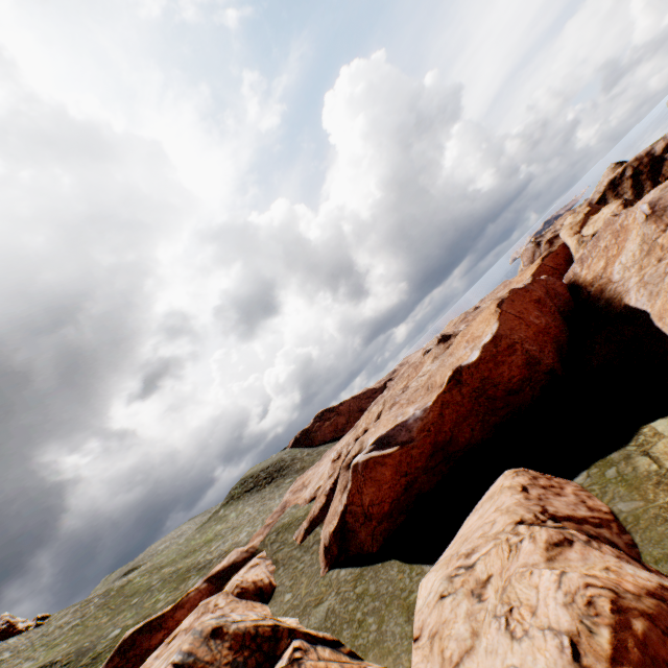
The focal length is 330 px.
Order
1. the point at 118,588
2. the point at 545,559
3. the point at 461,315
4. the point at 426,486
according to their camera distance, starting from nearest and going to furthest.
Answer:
1. the point at 545,559
2. the point at 426,486
3. the point at 118,588
4. the point at 461,315

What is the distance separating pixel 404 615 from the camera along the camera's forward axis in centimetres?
1661

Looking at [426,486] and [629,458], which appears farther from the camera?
[426,486]

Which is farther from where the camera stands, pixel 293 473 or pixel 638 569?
pixel 293 473

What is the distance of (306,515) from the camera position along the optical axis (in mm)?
34125

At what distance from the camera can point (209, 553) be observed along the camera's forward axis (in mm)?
40812

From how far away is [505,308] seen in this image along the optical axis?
101 ft

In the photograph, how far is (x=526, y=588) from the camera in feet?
32.8

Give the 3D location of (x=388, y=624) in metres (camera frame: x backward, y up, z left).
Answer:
(-16.66, -14.50, -2.73)

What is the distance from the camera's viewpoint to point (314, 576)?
24.6 meters

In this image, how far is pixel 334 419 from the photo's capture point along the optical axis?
72062mm

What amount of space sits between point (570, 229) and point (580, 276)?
18800 mm

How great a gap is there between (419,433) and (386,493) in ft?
16.2

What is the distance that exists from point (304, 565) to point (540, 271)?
52871mm

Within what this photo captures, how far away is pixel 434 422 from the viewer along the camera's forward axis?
1014 inches

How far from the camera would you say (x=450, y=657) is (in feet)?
33.9

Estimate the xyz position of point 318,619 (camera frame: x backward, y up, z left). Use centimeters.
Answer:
(-2003, -1712, 91)

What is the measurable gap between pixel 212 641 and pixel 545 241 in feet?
261

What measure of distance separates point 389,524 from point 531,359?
18106 mm

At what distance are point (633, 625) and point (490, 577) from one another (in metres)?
4.87

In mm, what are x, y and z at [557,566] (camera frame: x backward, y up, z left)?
(-10453, -7268, -7007)

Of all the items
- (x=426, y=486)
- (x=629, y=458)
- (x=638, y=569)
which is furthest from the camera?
(x=426, y=486)

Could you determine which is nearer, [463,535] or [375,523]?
[463,535]
